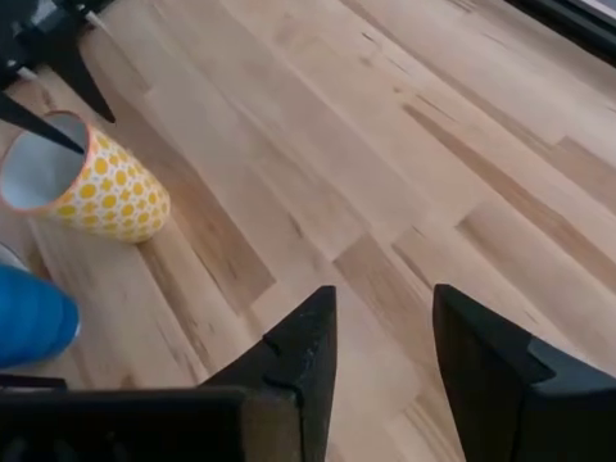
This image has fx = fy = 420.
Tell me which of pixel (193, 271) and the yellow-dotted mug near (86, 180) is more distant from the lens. Given pixel (193, 271) and the yellow-dotted mug near (86, 180), the farther one from the lens is pixel (193, 271).
